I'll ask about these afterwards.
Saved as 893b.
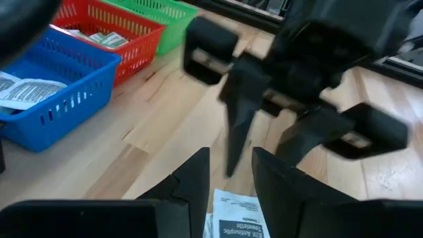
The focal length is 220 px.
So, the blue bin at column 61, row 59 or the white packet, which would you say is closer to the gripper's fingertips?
white packet
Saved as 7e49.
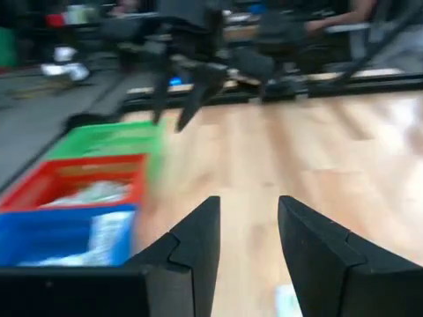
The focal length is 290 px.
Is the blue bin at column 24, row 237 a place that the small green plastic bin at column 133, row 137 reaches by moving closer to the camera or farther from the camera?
closer
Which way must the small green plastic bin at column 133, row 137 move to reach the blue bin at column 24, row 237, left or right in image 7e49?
left
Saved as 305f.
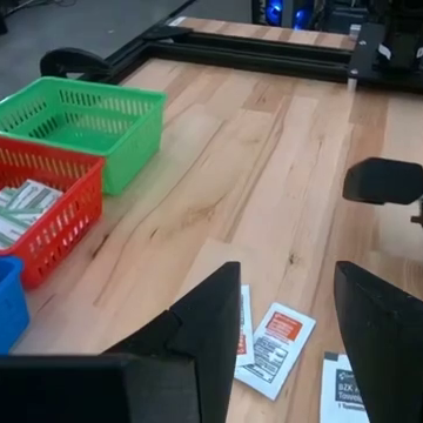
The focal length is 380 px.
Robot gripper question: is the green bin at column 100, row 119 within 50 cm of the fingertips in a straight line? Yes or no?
Yes
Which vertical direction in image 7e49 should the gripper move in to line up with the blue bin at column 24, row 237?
down
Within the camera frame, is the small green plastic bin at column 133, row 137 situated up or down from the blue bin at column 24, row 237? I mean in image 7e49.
up
